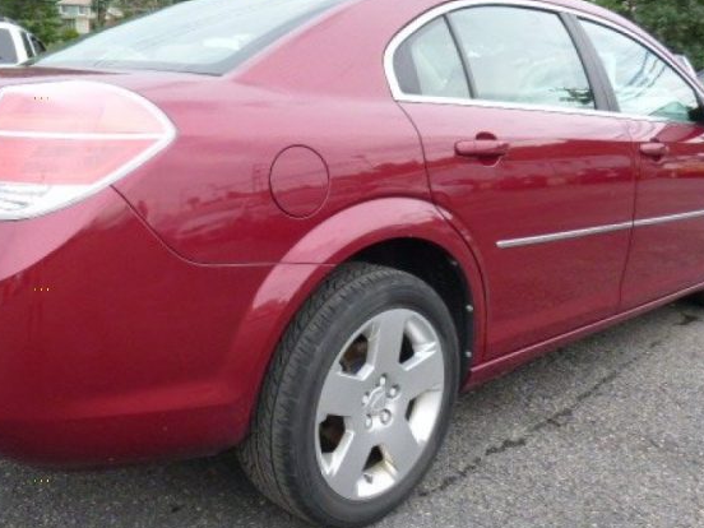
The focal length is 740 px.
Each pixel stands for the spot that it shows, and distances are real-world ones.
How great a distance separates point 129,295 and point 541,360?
2.33 metres

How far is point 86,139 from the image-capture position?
1.47 m

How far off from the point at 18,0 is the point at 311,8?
60.2m

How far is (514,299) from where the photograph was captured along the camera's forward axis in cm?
245

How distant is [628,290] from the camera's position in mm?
3044

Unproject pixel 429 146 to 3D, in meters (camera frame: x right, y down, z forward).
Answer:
(0.21, -0.33, 2.06)

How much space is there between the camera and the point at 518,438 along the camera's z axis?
104 inches

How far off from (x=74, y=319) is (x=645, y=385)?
248 centimetres

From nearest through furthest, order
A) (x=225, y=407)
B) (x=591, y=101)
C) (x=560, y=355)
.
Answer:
(x=225, y=407), (x=591, y=101), (x=560, y=355)

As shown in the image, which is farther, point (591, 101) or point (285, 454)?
point (591, 101)

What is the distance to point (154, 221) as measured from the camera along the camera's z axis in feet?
4.92

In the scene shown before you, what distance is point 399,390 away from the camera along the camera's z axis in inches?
82.3

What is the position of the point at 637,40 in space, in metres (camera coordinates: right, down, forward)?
(1.23, -0.97, 3.24)

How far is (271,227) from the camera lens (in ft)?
5.50

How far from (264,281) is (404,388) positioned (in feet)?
2.02

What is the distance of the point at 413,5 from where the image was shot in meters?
2.23

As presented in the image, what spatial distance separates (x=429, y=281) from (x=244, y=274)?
788mm

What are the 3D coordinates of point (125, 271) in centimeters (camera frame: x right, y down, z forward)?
(-46, 1, 147)

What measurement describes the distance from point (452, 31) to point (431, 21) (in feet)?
0.33

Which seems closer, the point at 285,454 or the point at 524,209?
the point at 285,454

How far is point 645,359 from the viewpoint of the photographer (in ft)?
11.3

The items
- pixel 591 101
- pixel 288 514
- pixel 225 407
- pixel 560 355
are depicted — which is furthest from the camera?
pixel 560 355

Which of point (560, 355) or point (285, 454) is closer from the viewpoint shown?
point (285, 454)
